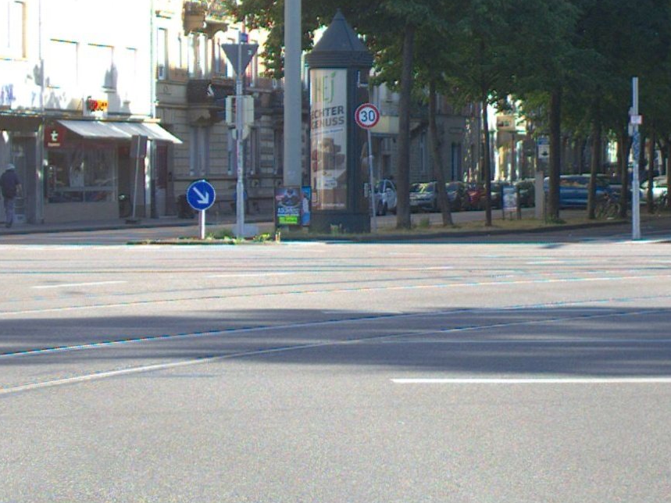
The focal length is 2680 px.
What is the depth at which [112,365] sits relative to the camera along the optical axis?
18007mm

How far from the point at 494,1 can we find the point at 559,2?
6.28ft

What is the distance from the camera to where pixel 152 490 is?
457 inches

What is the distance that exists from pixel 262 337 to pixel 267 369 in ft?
9.77

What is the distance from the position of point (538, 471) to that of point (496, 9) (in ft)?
185

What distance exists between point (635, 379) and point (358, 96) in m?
47.9

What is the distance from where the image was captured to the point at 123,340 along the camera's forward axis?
20331 mm

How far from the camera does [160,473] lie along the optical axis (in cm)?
1215

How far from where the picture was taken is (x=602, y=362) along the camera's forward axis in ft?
61.5

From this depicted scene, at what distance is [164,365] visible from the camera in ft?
59.1

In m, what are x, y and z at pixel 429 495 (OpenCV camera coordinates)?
(0.40, 1.04, 11.49)

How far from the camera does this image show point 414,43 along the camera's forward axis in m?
74.8

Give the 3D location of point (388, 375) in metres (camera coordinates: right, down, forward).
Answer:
(0.35, 0.80, 17.40)

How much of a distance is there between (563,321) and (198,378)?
650 cm

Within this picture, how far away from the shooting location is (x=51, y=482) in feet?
38.8

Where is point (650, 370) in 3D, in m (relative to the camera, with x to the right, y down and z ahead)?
(2.11, 0.79, 18.03)

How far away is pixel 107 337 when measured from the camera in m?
20.5
